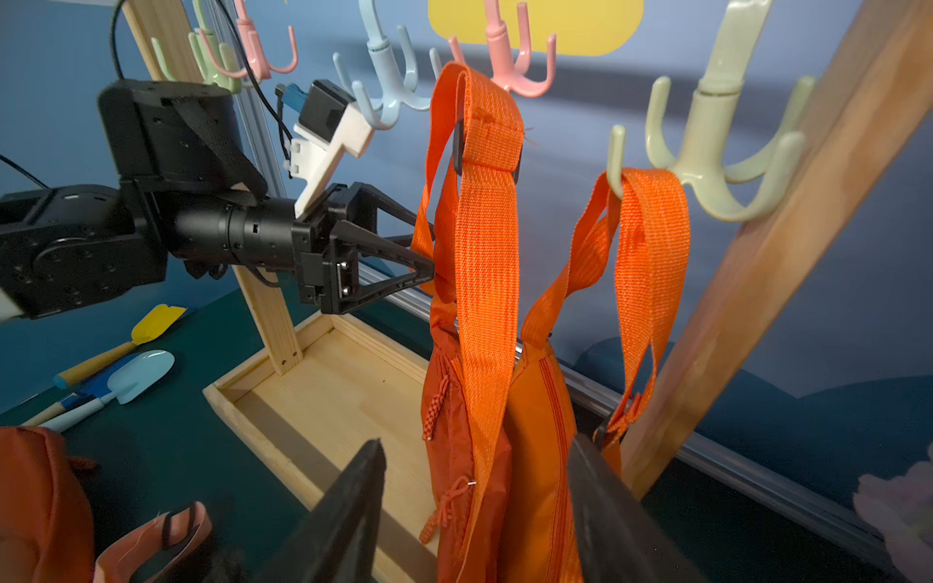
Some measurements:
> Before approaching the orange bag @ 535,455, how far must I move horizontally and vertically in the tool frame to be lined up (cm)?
Right by 7.6 centimeters / down by 26.1 centimeters.
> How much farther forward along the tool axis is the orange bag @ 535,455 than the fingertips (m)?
0.197 meters.
